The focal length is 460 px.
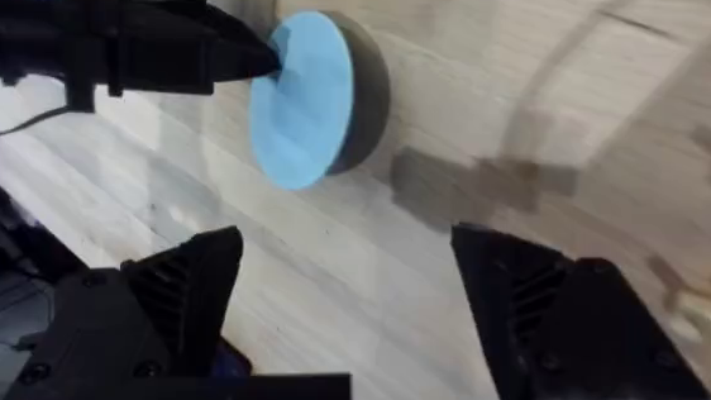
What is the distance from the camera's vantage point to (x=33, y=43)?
24.1 cm

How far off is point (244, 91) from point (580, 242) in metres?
0.258

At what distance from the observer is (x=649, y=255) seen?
24.1cm

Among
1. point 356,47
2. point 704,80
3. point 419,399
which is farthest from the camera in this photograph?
point 419,399

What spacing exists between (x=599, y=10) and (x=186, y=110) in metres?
0.320

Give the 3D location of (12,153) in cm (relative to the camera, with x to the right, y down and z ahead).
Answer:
(-47.1, -6.3, 62.1)

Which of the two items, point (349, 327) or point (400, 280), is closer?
point (400, 280)

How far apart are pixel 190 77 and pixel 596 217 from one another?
24.0 centimetres

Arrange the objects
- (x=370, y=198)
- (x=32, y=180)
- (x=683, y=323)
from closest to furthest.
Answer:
(x=683, y=323)
(x=370, y=198)
(x=32, y=180)

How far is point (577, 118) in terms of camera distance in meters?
0.242

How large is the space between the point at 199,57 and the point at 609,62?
0.710ft

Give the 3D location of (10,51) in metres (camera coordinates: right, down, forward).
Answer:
(-0.182, -0.079, 0.240)

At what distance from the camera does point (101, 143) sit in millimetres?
491

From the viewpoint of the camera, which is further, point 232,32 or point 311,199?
point 311,199

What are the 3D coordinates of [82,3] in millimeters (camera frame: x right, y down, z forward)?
(-132, -96, 221)

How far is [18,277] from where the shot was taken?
207.3cm

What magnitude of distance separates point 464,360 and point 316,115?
0.193 m

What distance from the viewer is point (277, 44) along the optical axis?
0.320 metres

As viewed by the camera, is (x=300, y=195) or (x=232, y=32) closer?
(x=232, y=32)

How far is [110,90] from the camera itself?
0.266 metres

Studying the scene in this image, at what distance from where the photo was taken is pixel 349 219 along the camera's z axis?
33.9cm

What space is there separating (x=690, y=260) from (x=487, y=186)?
0.104 m

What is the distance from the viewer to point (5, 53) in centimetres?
24.0
